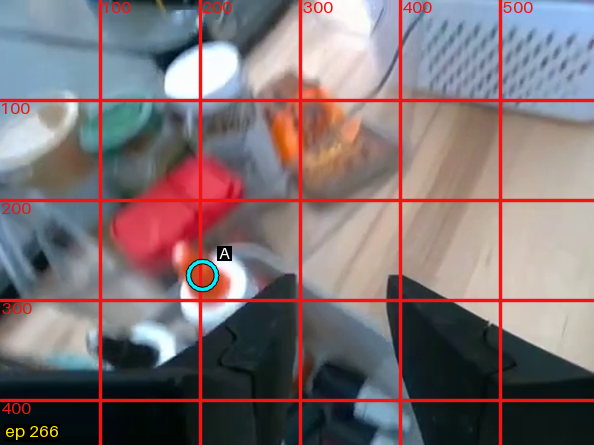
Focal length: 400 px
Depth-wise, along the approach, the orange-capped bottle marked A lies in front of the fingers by one inch.
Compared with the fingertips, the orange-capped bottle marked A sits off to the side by two inches left.
